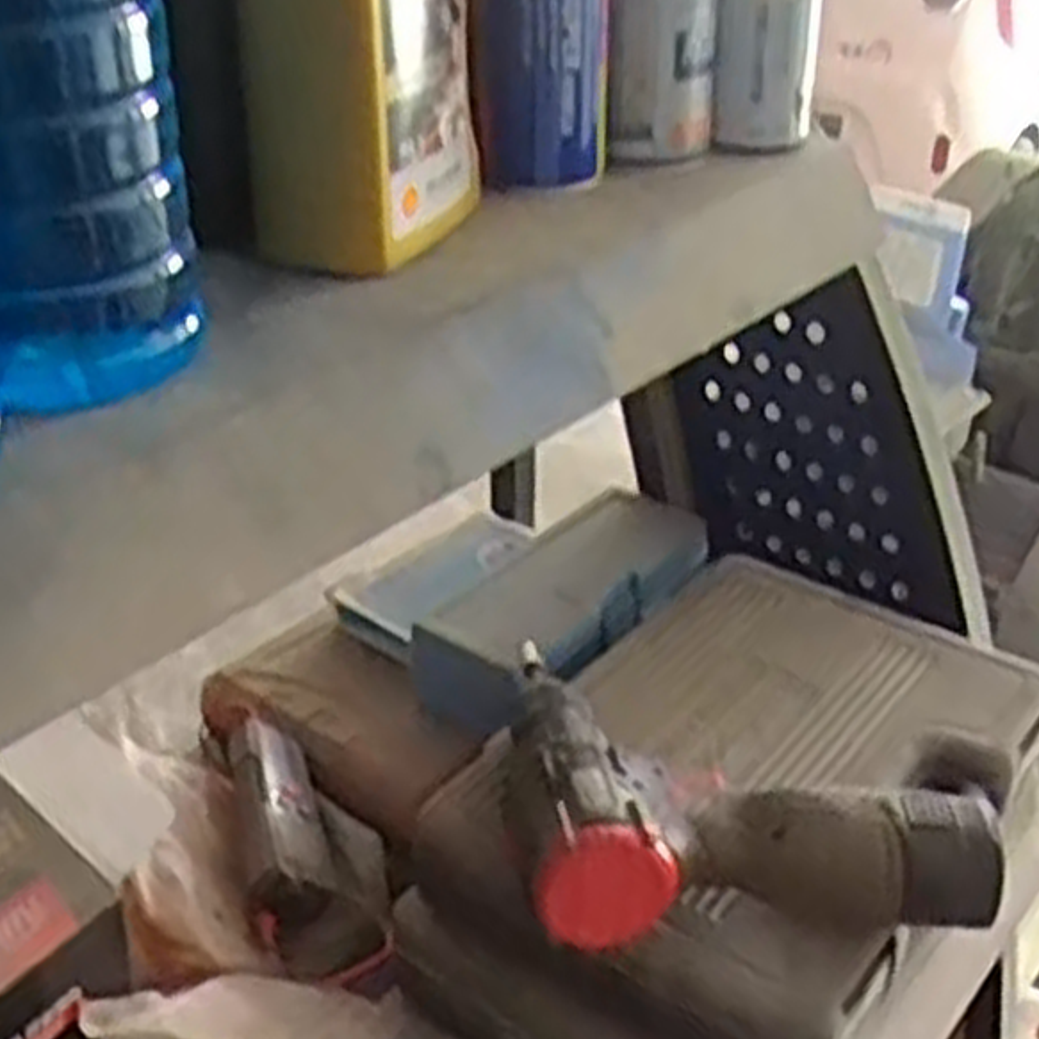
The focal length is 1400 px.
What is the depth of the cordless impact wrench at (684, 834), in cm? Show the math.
Edges: (506, 785), (1002, 896)
Actual size parallel to the image plane ~ 22.8 cm
Apparent size = sqrt((1002 - 506)**2 + (896 - 785)**2) = 508 px
Depth = focal length * actual size / apparent size = 1400 * 22.8 / 508 = 62.8 cm
